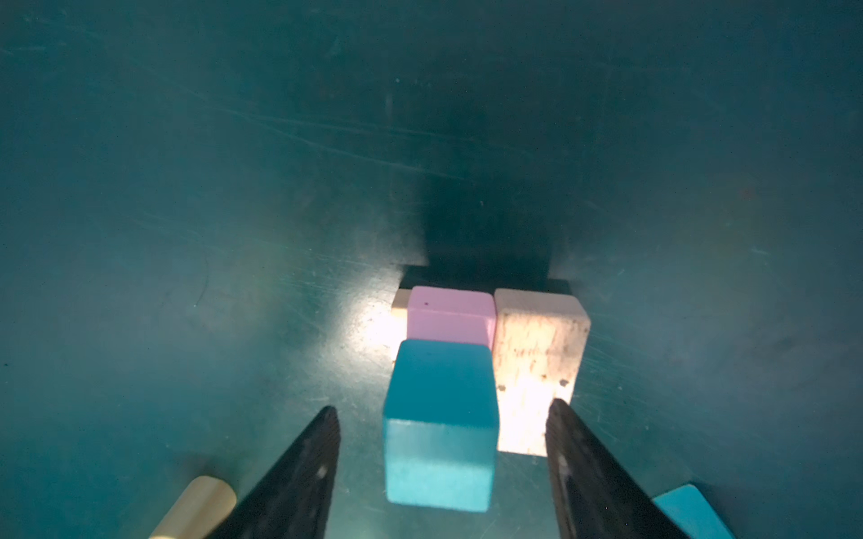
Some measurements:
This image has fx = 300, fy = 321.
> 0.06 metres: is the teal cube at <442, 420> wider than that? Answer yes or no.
No.
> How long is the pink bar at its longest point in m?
0.028
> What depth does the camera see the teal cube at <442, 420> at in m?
0.074
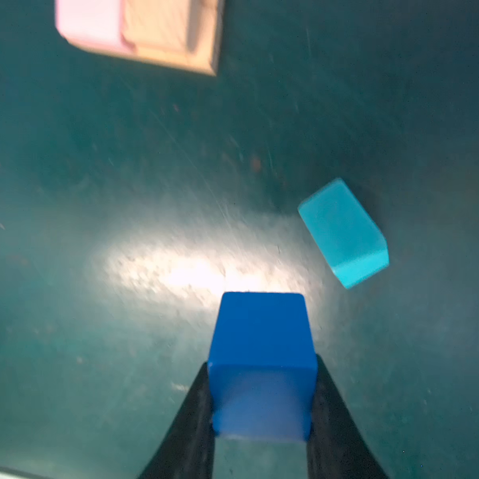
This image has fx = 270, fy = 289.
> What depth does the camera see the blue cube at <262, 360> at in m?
0.072
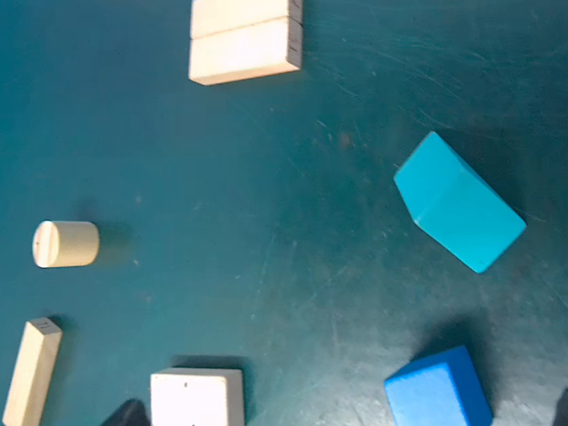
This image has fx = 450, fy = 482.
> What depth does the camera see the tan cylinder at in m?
0.309
